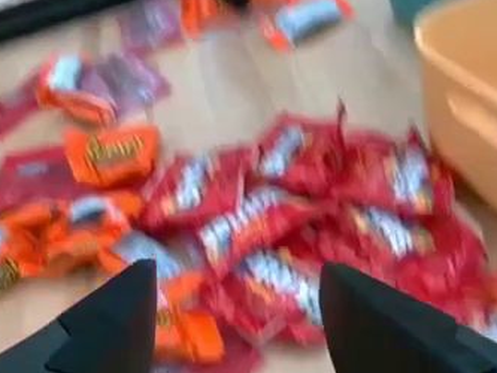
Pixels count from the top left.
Does the orange candy packet at [111, 155] have a width larger than 5 in? Answer: No
Along the viewing direction, how far away is the pink packet at [151, 30]? No need to be exact. Tell me briefly. Answer: 20 in, roughly.
